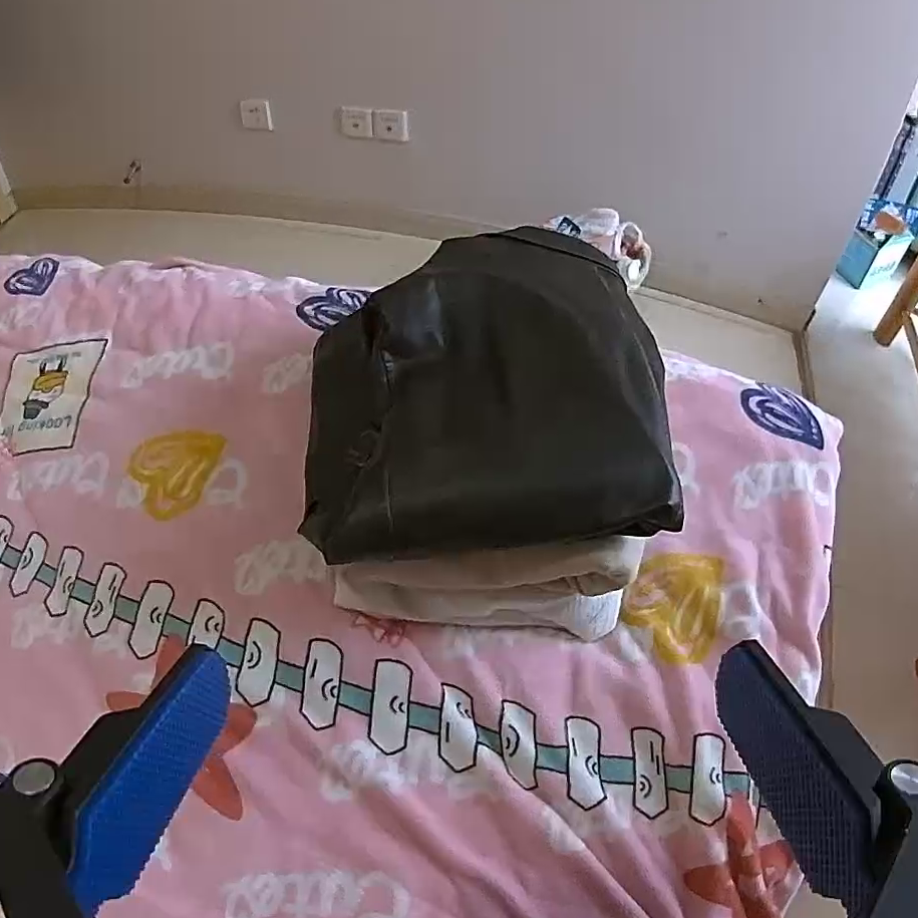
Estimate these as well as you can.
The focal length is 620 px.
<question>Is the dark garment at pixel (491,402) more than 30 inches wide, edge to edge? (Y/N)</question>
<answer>N</answer>
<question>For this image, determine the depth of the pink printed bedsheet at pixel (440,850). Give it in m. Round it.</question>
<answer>0.45 metres from the camera.</answer>
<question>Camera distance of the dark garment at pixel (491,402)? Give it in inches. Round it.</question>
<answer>It's roughly 18 inches from the lens.</answer>
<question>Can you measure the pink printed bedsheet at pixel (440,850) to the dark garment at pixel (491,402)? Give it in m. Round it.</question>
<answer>Roughly 0.37 metres.</answer>
